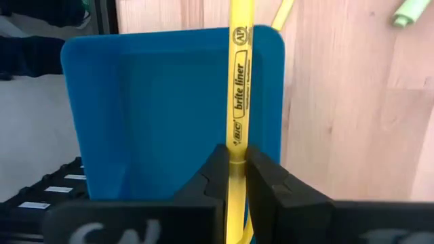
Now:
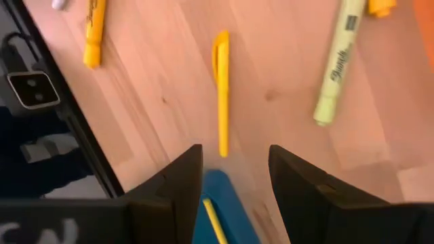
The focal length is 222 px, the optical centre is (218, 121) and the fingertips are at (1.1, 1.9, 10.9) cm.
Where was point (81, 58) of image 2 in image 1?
out of view
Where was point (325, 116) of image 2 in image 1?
[412, 11]
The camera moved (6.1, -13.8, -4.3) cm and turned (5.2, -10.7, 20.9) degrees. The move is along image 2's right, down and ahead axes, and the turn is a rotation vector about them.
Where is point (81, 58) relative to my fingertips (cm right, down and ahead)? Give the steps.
Match in image 1: out of view, so can't triangulate
Depth ≈ 27.8 cm
Right of the camera ≈ -17.4 cm
Down from the camera ≈ -8.0 cm
From the fingertips = (right, down, depth) − fingertips = (-17.4, -8.0, 27.8) − (1.1, 1.9, 10.9) = (-18.5, -9.9, 16.9) cm
Between the fingers? no
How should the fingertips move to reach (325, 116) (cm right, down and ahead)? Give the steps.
Match in image 1: (412, 11)
Lens distortion: small
With the camera's turn undone = (412, 11) rotated by (-5.2, 10.7, -20.9) degrees = (423, -58)
Shift in y = -58 − 116 = -174 px
Pixels from centre = -58 − 121 = -179 px
Depth = (focal length × move down − pixels from centre × move ahead) / shift = (222 × (-13.8) − (-179) × (-4.3)) / (-174) = (-3063.6 − 769.7) / (-174) = -3833.3 / (-174) = 22.0 cm
Right of the camera = (x − centre x) × depth / focal length = (325 − 218) × 22.0 / 222 = 10.6 cm
Down from the camera = (y − centre y) × depth / focal length = (116 − 121) × 22.0 / 222 = -0.5 cm
From the fingertips = (right, down, depth) − fingertips = (10.6, -0.5, 22.0) − (1.1, 1.9, 10.9) = (9.5, -2.4, 11.1) cm
Between the fingers? no
